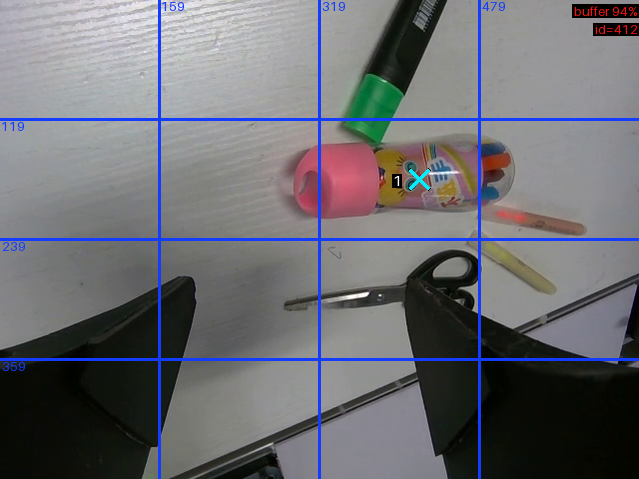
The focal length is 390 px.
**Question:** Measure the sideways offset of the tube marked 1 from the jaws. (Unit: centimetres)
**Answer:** 6.6 cm to the right

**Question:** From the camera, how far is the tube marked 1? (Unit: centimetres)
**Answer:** About 22.1 cm

